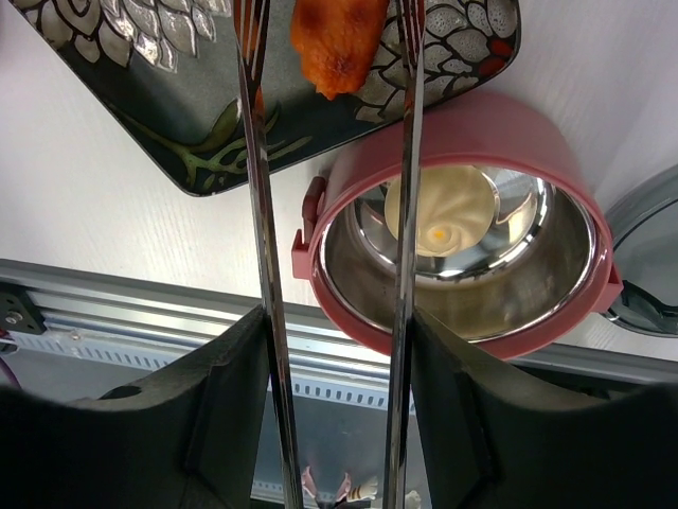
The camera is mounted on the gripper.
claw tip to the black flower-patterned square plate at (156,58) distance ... 15.7 centimeters
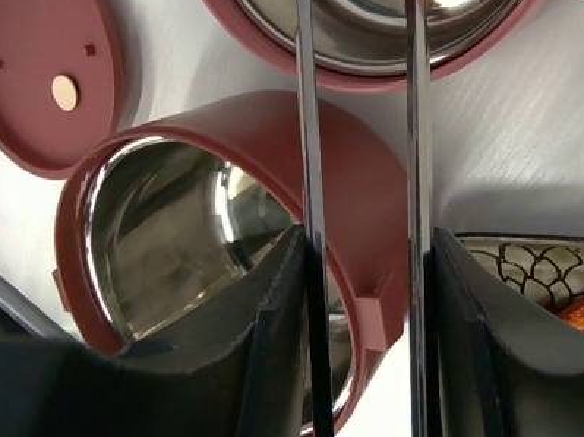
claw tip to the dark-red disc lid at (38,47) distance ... 28.5 centimeters
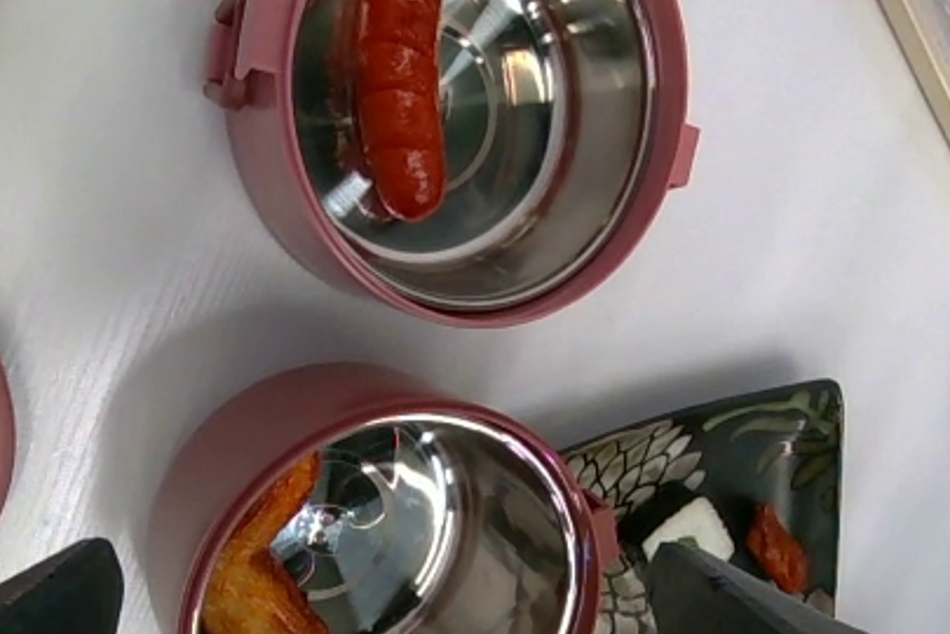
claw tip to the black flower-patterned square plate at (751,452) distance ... 32.9 centimeters
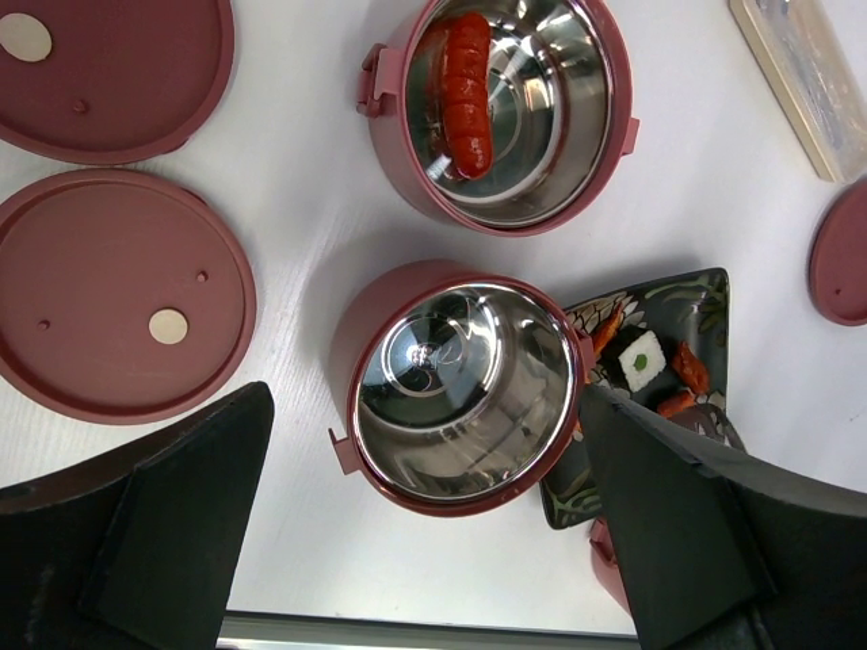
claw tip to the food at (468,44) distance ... 24.7 centimeters
